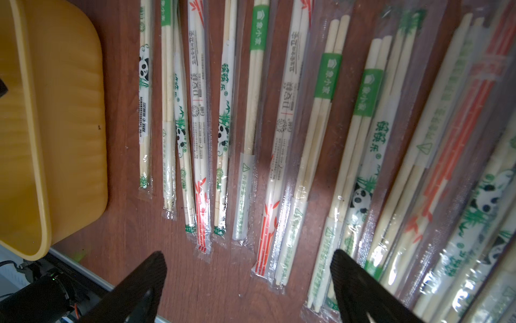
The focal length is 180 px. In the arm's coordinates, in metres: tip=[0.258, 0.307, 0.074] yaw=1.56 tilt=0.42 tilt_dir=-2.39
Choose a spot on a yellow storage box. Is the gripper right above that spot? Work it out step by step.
Yellow storage box: pixel (52, 119)
Spot straight below the gripper: (273, 213)
Offset right in the image ≈ -0.182 m
Offset up in the image ≈ 0.072 m
Image right, in the arm's axes = (cos(yaw), sin(yaw)) = (cos(1.56), sin(1.56)) = (0.011, 1.000)
Image up, in the arm's axes = (-sin(yaw), cos(yaw)) = (-1.000, 0.011)
Move = offset right · image right + offset up · image up = -0.182 · (0.011, 1.000) + 0.072 · (-1.000, 0.011) = (-0.074, -0.181) m
New position = tip + move = (0.258, 0.307) + (-0.074, -0.181) = (0.184, 0.126) m
Length of the move = √((-0.074)² + (-0.181)²) = 0.196 m
Lined up (within 0.02 m)? 0.196 ≥ 0.02, so no
